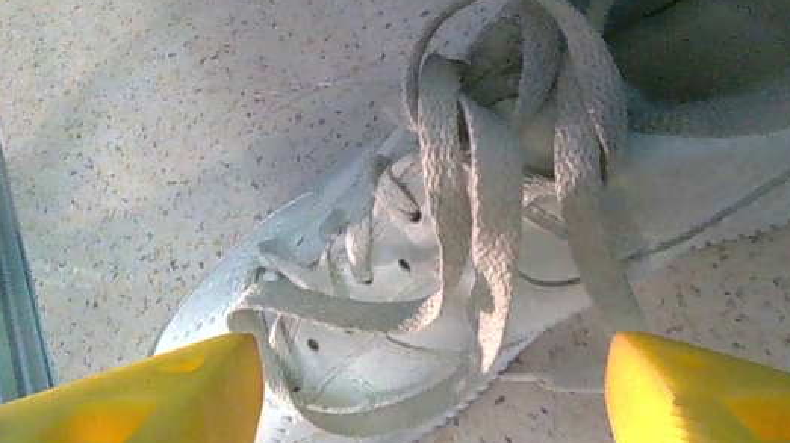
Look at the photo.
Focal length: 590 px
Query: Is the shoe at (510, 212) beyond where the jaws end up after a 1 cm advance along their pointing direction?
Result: yes
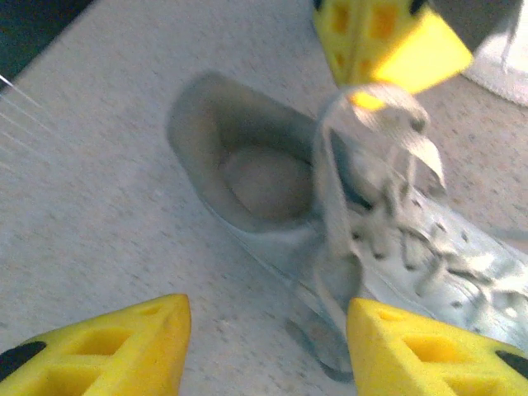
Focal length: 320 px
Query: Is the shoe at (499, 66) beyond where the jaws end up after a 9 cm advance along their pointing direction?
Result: yes
